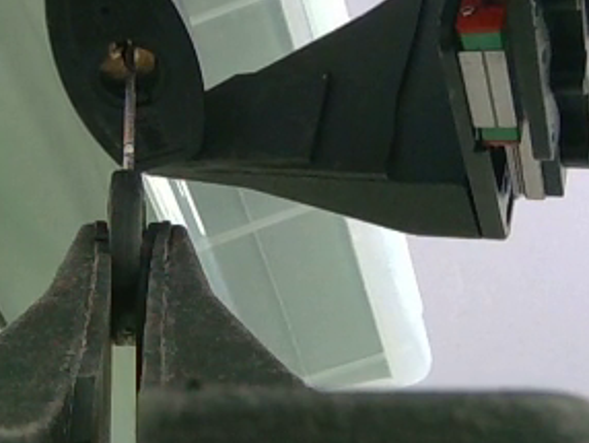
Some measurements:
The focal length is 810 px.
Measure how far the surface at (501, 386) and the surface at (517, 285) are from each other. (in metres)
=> 0.123 metres.
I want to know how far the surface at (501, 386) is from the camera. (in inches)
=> 34.5 inches.
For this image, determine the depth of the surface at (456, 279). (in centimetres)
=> 80.4 centimetres.
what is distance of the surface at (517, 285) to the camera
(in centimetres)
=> 81.6 centimetres.
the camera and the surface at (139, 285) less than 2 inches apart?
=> No.
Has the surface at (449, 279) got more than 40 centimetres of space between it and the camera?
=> Yes.
